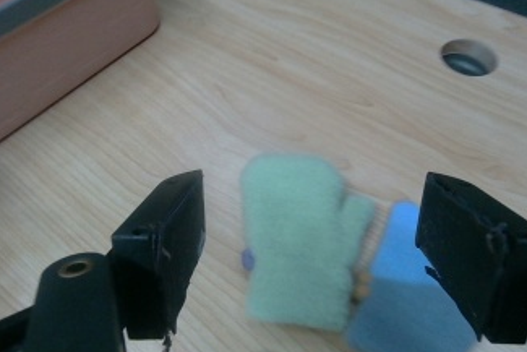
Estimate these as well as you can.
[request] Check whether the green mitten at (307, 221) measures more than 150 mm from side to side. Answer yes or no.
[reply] no
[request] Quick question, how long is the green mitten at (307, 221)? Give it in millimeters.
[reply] 105 mm
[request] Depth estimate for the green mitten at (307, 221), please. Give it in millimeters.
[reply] 221 mm
